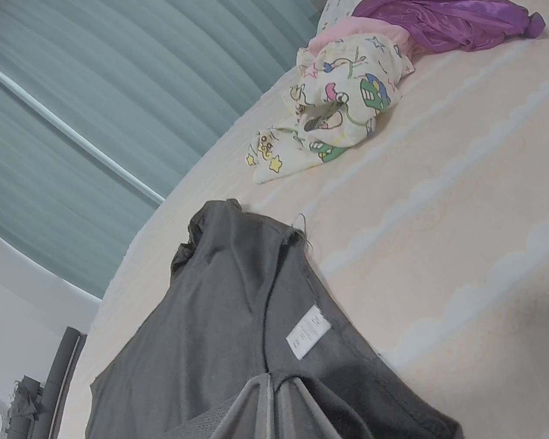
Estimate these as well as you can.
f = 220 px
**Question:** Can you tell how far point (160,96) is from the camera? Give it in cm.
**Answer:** 130.1 cm

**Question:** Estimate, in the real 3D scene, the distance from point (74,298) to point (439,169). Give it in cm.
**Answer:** 296.2 cm

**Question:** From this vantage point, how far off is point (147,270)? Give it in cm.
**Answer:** 55.9 cm

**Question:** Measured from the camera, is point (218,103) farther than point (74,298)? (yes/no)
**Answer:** no

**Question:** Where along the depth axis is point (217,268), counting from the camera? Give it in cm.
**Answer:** 25.2 cm

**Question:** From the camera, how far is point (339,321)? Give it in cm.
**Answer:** 12.1 cm

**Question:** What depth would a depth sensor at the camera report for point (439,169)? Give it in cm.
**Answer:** 14.4 cm

